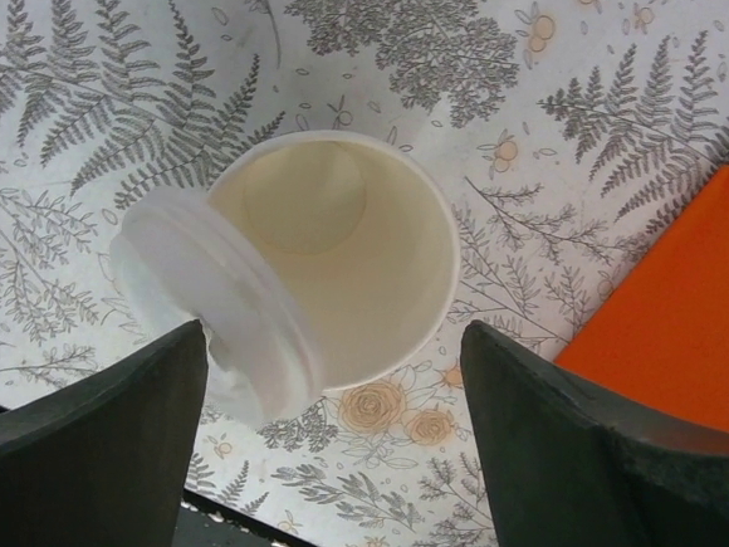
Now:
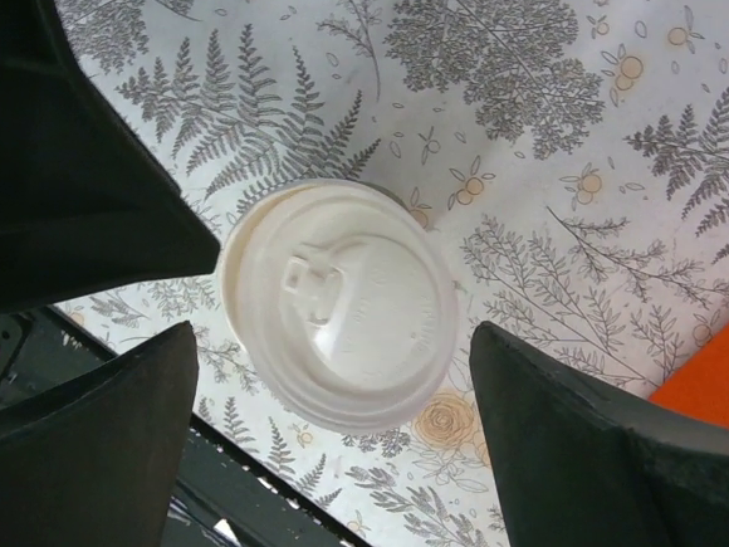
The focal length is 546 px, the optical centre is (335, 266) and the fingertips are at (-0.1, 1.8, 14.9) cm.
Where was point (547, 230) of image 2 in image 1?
[466, 202]
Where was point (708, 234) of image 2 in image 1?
[611, 194]
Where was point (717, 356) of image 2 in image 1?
[619, 308]
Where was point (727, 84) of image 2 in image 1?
[628, 46]
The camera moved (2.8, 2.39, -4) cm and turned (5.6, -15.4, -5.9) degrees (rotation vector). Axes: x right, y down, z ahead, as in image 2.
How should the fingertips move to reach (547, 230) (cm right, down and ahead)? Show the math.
Same point in image 1: (466, 202)
Lens distortion: small
Without the rotation = (466, 202) rotated by (-5.6, 15.4, 5.9) degrees = (639, 275)
Shift in x = 639 − 547 = 92 px
Pixels from centre = 639 − 335 = 304 px
Depth = (focal length × move right − pixels from centre × move ahead) ÷ shift = (546 × 2.8 − 304 × (-4)) ÷ 92 = (1528.8 − (-1216)) ÷ 92 = 2744.8 ÷ 92 = 29.8 cm
Right of the camera = (x − centre x) × depth ÷ focal length = (547 − 335) × 29.8 ÷ 546 = 11.6 cm
Down from the camera = (y − centre y) × depth ÷ focal length = (230 − 266) × 29.8 ÷ 546 = -2.0 cm
Offset = (right, down, depth) − fingertips = (11.6, -2.0, 29.8) − (-0.1, 1.8, 14.9) = (11.7, -3.8, 14.9) cm
Between the fingers? no
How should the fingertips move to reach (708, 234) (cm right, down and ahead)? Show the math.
Same point in image 1: (611, 194)
Lens distortion: small
Without the rotation = (611, 194) rotated by (-5.6, 15.4, 5.9) degrees = (832, 282)
Shift in x = 832 − 708 = 124 px
Pixels from centre = 832 − 335 = 497 px
Depth = (focal length × move right − pixels from centre × move ahead) ÷ shift = (546 × 2.8 − 497 × (-4)) ÷ 124 = (1528.8 − (-1988)) ÷ 124 = 3516.8 ÷ 124 = 28.4 cm
Right of the camera ≈ 19.6 cm
Down from the camera ≈ -1.7 cm
Offset = (right, down, depth) − fingertips = (19.6, -1.7, 28.4) − (-0.1, 1.8, 14.9) = (19.7, -3.5, 13.5) cm
Between the fingers? no
